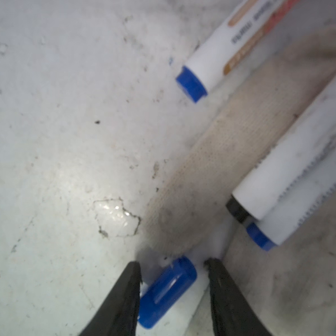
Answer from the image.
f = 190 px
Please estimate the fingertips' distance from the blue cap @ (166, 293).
0.9 cm.
